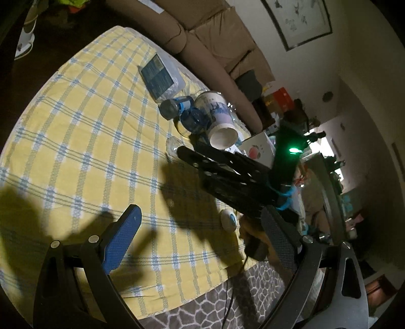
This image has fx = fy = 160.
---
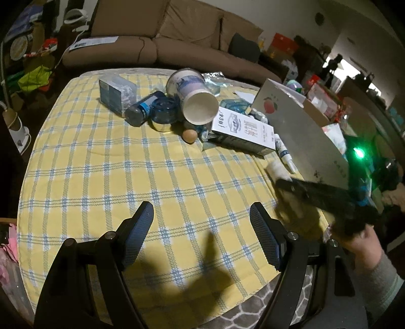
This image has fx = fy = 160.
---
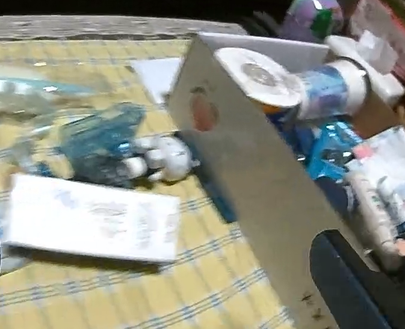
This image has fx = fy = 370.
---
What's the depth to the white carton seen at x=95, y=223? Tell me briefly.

About 262 millimeters from the camera.

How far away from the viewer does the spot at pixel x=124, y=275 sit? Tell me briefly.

About 287 millimeters.

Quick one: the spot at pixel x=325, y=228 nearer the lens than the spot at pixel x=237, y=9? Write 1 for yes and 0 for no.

1

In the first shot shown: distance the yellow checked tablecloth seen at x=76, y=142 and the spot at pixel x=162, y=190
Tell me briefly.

Somewhere around 122 millimeters.

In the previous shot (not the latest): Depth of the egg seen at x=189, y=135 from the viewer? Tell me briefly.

244 millimeters.

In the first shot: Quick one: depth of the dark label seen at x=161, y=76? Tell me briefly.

About 235 millimeters from the camera.

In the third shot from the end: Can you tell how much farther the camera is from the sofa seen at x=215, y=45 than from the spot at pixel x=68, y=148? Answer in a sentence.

My estimate is 1004 millimeters.

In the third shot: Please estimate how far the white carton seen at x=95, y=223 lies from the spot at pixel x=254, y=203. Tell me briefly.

Looks like 150 millimeters.

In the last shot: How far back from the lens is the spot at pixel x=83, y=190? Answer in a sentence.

That's 266 millimeters.

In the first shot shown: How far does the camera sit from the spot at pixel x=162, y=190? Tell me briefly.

196 millimeters, roughly.

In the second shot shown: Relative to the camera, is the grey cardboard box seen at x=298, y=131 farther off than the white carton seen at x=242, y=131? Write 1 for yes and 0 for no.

1

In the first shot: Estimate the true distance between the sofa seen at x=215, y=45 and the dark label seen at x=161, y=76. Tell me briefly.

Somewhere around 1284 millimeters.

